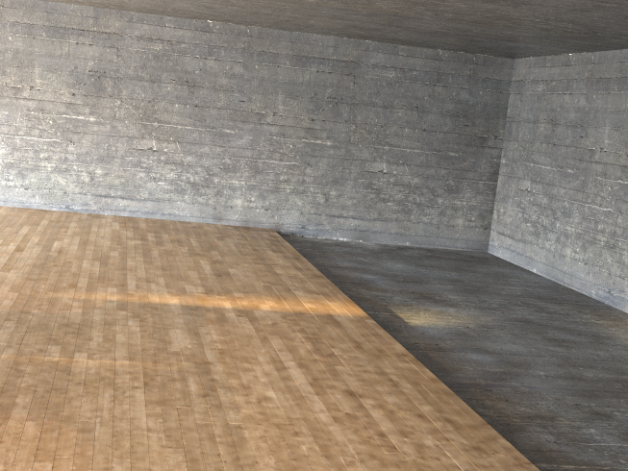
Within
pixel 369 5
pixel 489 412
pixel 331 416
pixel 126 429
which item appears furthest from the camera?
pixel 369 5

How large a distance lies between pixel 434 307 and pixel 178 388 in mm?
3699

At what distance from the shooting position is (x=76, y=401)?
13.5 feet

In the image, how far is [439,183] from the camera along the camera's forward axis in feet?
37.2

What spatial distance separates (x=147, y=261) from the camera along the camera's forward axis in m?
7.79

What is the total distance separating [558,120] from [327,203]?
299 cm

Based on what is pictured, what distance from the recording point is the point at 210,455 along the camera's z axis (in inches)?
146

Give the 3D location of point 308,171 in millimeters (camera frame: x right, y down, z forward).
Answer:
(-77, -825, 10922)

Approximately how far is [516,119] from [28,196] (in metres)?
6.26

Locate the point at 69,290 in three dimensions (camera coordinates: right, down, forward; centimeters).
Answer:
(-184, 42, 633)

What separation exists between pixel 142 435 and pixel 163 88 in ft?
23.5

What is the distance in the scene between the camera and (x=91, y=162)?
406 inches

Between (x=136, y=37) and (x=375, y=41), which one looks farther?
(x=375, y=41)

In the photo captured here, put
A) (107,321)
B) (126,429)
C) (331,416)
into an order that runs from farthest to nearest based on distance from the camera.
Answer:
1. (107,321)
2. (331,416)
3. (126,429)

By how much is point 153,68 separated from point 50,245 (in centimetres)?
318

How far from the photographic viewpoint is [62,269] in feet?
23.0

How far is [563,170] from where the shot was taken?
9901mm

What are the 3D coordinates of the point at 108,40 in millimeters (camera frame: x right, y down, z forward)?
(-2500, -2367, 10110)

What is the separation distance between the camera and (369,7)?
7.58 meters

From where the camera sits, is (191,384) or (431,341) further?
(431,341)

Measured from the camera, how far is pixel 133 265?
7530mm

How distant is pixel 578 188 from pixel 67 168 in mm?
5983

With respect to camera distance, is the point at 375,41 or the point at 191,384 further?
the point at 375,41
